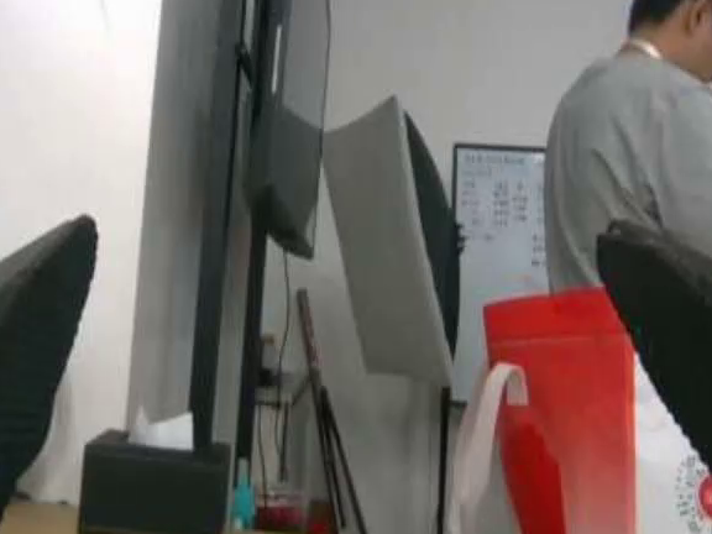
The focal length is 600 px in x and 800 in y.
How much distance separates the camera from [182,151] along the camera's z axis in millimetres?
1103

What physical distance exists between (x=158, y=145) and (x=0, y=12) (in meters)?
0.330

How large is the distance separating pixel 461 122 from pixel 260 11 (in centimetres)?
235.2

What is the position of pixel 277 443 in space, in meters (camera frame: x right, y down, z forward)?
(-0.262, 0.437, 1.965)

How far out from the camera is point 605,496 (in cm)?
41.1

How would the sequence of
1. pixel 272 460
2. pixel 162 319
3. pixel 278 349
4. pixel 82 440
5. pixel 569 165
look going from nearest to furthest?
pixel 82 440
pixel 162 319
pixel 569 165
pixel 272 460
pixel 278 349

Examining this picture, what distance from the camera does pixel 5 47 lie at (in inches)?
38.09

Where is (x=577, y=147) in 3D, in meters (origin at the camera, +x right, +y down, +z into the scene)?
(0.440, -0.179, 1.240)

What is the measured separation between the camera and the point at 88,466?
814 millimetres

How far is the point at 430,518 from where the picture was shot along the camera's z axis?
3.153 metres

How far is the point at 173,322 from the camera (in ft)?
3.657

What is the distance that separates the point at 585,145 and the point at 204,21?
783 mm

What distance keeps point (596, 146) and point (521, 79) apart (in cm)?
211.6

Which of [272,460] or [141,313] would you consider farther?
[272,460]

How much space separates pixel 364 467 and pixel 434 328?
1.492 m

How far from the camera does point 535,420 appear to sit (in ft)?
1.499

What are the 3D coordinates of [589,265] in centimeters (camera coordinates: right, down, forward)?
(45.5, -0.3, 123.1)

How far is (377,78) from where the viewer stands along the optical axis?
3.294 m

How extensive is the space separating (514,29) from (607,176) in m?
2.231

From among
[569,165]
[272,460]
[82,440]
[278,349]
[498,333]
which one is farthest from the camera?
[278,349]

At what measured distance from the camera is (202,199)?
122.8 cm

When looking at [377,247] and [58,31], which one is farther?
[377,247]

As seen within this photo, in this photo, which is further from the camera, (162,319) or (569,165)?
(569,165)
